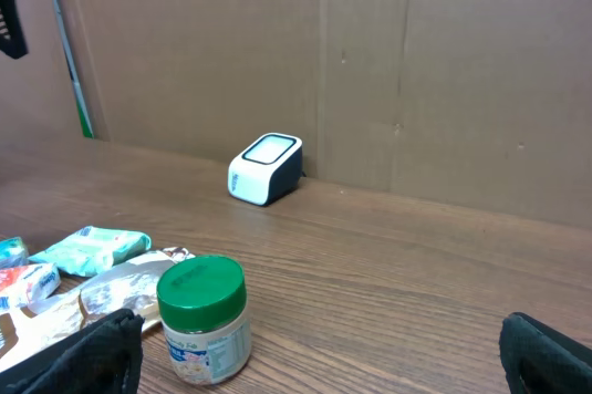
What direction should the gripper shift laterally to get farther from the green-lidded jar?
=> right
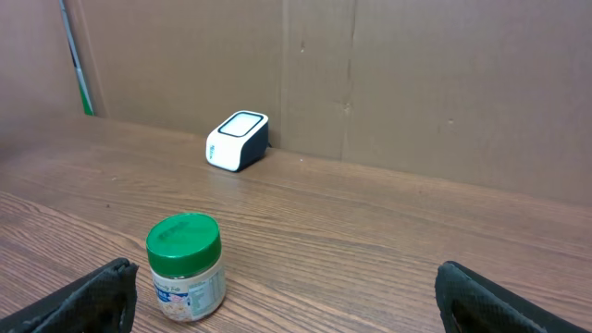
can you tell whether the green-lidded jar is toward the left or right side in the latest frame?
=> left
